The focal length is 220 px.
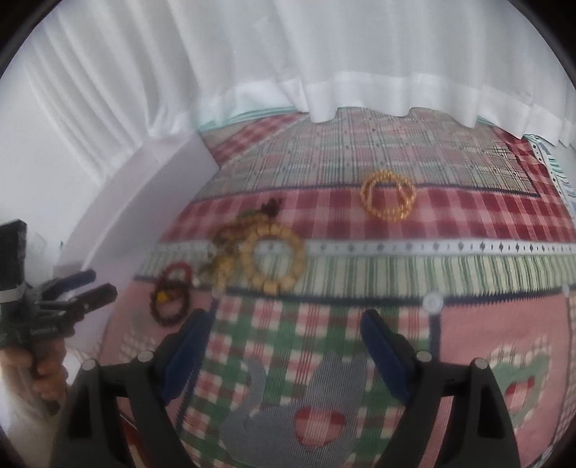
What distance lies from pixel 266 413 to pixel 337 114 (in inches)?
20.75

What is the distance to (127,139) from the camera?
62.7 cm

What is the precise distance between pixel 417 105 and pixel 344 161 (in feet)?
0.904

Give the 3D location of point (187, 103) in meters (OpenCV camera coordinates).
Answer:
(-0.291, -0.437, 0.513)

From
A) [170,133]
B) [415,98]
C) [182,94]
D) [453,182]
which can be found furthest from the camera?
[170,133]

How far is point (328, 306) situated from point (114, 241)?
13.49 inches

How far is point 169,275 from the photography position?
30.8cm

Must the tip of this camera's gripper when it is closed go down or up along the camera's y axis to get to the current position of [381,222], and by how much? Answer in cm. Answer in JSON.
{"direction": "up", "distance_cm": 6.8}

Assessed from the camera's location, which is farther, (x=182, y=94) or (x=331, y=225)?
(x=182, y=94)

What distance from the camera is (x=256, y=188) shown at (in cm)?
34.7

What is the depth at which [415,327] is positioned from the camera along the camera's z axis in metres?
0.172

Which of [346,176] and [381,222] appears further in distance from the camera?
[346,176]

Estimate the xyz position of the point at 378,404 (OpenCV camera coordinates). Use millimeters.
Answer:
(84, 139, 148)

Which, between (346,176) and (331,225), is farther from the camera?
(346,176)

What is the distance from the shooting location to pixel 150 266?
0.337 metres

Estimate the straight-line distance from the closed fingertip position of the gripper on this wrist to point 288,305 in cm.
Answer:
10.3

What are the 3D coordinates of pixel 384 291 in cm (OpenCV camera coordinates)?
(10.0, 4.3, 20.2)

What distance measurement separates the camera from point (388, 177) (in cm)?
27.9

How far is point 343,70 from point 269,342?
0.505m

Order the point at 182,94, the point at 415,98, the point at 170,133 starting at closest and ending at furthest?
the point at 415,98 → the point at 182,94 → the point at 170,133

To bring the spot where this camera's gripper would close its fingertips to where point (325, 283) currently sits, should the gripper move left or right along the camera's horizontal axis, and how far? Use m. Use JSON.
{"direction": "right", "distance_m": 0.042}

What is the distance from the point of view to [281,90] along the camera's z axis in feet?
1.487

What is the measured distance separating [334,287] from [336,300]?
0.014m

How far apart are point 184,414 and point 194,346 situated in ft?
0.625

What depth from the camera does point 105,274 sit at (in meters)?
0.287

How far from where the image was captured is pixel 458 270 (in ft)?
0.593

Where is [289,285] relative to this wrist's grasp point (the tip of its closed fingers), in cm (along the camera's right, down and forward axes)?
(0.4, 0.3, 10.5)
